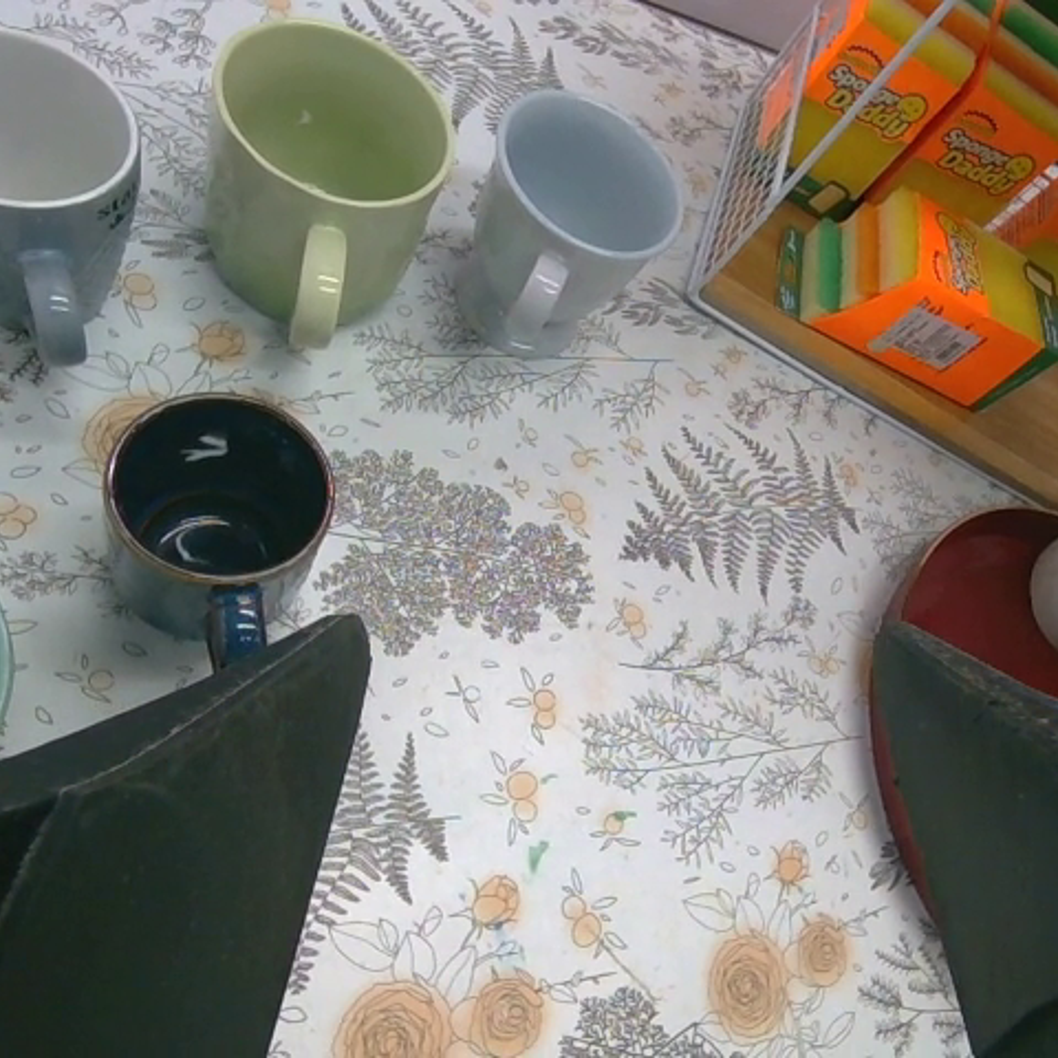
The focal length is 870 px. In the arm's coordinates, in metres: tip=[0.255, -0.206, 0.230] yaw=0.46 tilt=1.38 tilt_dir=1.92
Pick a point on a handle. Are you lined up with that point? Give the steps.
Handle: at (322, 263)
Spot straight below the gripper: (342, 815)
Error right in the image ≈ -0.052 m
Error up in the image ≈ 0.171 m
Image right, in the arm's axes = (cos(yaw), sin(yaw)) = (cos(0.46), sin(0.46)) = (0.896, 0.444)
Image up, in the arm's axes = (-sin(yaw), cos(yaw)) = (-0.444, 0.896)
Move = error right * image right + error up * image up = -0.052 * (0.896, 0.444) + 0.171 * (-0.444, 0.896) = (-0.123, 0.130) m
Goal = tip + move = (0.255, -0.206) + (-0.123, 0.130) = (0.132, -0.076) m
Length of the move = sqrt((-0.123)^2 + 0.130^2) = 0.179 m
Lined up (within 0.02 m)? 0.179 >= 0.02, so no
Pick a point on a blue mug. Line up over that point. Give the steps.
Blue mug: at (219, 486)
Spot straight below the gripper: (342, 815)
Error right in the image ≈ -0.066 m
Error up in the image ≈ 0.103 m
Image right, in the arm's axes = (cos(yaw), sin(yaw)) = (cos(0.46), sin(0.46)) = (0.896, 0.444)
Image up, in the arm's axes = (-sin(yaw), cos(yaw)) = (-0.444, 0.896)
Move = error right * image right + error up * image up = -0.066 * (0.896, 0.444) + 0.103 * (-0.444, 0.896) = (-0.105, 0.063) m
Goal = tip + move = (0.255, -0.206) + (-0.105, 0.063) = (0.150, -0.143) m
Length of the move = sqrt((-0.105)^2 + 0.063^2) = 0.122 m
Lined up to begin with (within 0.02 m)? 0.122 >= 0.02, so no
